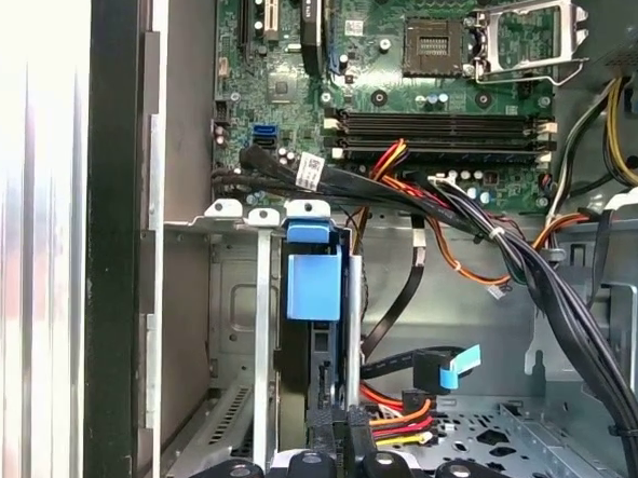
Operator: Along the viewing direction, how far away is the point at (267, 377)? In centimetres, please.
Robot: 17.5 cm
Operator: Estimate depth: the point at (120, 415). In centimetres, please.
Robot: 15.5 cm
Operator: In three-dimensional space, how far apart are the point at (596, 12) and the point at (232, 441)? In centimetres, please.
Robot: 33.7 cm
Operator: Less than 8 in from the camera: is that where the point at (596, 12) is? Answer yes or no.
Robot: no
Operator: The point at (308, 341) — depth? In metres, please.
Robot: 0.176 m
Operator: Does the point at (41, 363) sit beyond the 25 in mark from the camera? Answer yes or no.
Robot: no
